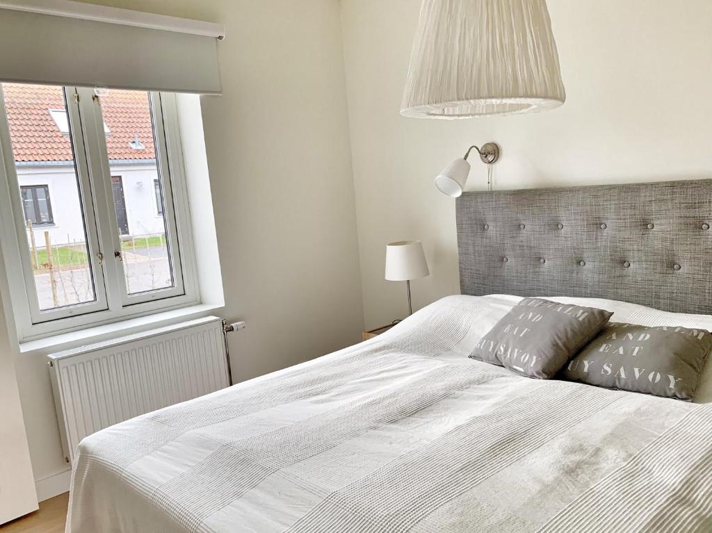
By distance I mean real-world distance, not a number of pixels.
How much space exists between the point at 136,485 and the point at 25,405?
1.29m

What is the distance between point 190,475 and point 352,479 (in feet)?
1.48

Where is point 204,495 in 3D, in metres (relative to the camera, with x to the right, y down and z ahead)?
(-0.38, 0.57, 1.42)

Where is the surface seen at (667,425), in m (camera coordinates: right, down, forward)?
(0.86, 0.44, 1.57)

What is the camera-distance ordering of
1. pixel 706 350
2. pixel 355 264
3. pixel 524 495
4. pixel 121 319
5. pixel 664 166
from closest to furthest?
pixel 524 495 < pixel 706 350 < pixel 664 166 < pixel 121 319 < pixel 355 264

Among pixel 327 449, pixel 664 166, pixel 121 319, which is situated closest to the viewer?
pixel 327 449

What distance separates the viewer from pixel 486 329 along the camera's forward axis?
2463mm

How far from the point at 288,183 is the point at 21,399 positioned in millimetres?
1716

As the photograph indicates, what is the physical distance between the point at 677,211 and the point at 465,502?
1579 mm

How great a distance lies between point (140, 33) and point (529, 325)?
217 cm

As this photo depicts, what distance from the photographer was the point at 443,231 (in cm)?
318

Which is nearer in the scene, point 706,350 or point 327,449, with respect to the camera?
point 327,449

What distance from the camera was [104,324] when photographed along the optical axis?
2834mm

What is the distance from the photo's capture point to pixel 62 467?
2.63 metres

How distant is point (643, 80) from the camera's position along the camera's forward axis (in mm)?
2340

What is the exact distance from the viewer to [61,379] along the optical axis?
2.49 m

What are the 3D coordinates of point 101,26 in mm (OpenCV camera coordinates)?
(-1128, -1068, 2529)

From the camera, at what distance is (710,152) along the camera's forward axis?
2209mm

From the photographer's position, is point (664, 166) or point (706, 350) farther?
point (664, 166)

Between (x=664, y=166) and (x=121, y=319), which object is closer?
(x=664, y=166)

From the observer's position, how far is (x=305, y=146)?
3.37 metres

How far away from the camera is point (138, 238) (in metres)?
2.94

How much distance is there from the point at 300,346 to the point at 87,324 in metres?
1.19
